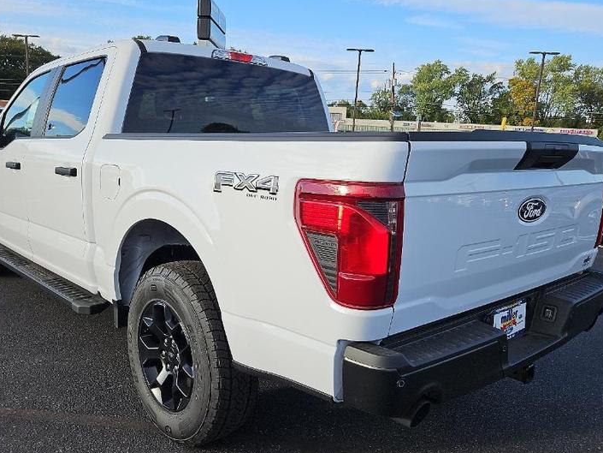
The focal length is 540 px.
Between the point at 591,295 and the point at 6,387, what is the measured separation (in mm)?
3249

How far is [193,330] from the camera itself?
2.33 meters

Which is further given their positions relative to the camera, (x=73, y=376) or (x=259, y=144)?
(x=73, y=376)

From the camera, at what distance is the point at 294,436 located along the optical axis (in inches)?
108

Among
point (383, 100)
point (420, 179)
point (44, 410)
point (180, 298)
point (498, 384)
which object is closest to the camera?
point (420, 179)

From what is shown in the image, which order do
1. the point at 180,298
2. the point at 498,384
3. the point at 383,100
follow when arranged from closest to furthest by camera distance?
the point at 180,298 < the point at 498,384 < the point at 383,100

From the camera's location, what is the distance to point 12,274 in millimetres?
5365

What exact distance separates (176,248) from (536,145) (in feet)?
5.92

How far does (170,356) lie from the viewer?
8.55 ft

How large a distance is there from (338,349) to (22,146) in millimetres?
3170

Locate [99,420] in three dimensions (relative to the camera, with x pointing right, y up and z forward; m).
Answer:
(-1.06, -1.02, 2.78)

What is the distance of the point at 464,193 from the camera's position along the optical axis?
206 centimetres

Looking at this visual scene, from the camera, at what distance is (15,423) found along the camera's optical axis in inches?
106

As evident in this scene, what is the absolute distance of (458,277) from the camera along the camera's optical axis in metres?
2.15

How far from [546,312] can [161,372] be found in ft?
6.29

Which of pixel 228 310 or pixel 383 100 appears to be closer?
pixel 228 310

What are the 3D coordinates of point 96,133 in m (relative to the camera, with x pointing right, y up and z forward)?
(-1.19, 0.54, 3.12)

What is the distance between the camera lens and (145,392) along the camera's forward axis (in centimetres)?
273

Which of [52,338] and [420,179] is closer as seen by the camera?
[420,179]

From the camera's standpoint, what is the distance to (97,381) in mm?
3232

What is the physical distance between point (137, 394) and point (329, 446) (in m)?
1.18

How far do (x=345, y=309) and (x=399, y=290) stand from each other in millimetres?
212

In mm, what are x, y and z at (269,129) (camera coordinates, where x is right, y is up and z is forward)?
(-217, 654, 3695)
